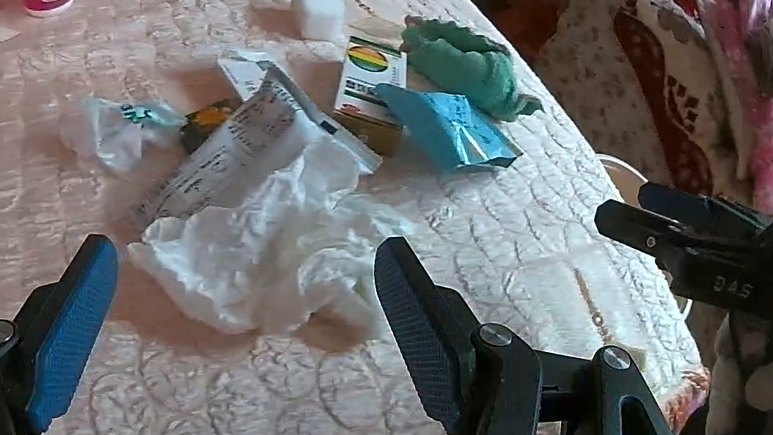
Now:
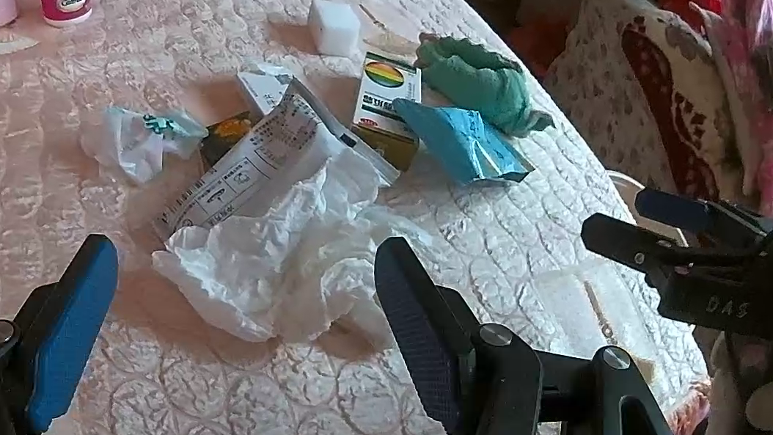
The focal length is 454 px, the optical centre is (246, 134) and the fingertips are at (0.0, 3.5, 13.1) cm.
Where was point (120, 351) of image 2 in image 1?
[100, 345]
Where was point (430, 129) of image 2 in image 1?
[414, 114]
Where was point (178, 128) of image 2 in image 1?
[156, 117]
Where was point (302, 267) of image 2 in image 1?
[280, 258]
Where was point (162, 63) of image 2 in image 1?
[142, 51]
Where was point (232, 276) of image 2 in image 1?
[210, 267]
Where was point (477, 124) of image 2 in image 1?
[464, 108]
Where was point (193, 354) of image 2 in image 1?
[172, 346]
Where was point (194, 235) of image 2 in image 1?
[171, 226]
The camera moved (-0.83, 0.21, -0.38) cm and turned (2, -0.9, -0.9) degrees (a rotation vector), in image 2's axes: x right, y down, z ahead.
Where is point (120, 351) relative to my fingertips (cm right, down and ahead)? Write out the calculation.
Same point in image 1: (100, 345)
Lens distortion: too large to triangulate
Depth by eye ≈ 19.8 cm
Right of the camera ≈ -6.2 cm
Down from the camera ≈ 10.7 cm
Offset = (right, down, depth) - fingertips = (-6.2, 10.7, 19.8) - (0.0, 3.5, 13.1) = (-6.2, 7.2, 6.7) cm
Would closing now pinch that exact spot? no
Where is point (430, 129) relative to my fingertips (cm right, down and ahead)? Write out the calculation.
Same point in image 1: (414, 114)
Lens distortion: small
Corrected for the turn = (414, 114) rotated by (-2, 0.9, 0.9) degrees = (422, 132)
Disparity in x = 422 - 430 = -8 px, too small to triangulate
Depth by eye ≈ 28.0 cm
Right of the camera ≈ 12.1 cm
Down from the camera ≈ -0.3 cm
Offset = (right, down, depth) - fingertips = (12.1, -0.3, 28.0) - (0.0, 3.5, 13.1) = (12.1, -3.8, 14.9) cm
Would closing now pinch that exact spot? no
